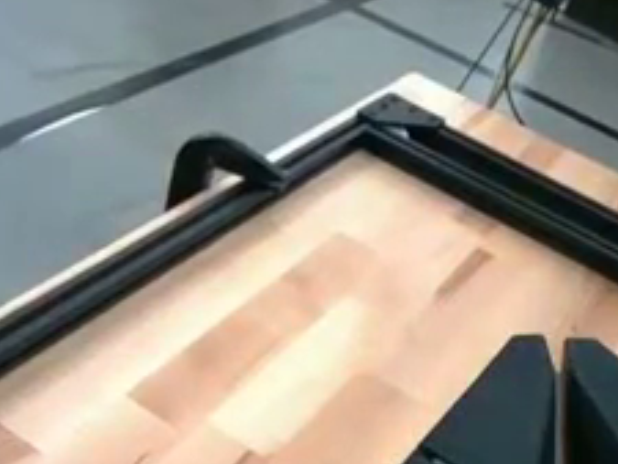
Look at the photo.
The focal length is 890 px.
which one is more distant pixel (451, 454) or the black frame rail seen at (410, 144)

black frame rail seen at (410, 144)

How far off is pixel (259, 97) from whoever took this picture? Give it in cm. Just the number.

250

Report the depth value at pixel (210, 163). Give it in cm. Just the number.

67

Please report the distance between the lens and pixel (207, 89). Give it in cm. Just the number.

247

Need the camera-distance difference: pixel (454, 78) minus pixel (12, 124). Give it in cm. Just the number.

68

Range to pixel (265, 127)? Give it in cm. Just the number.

238

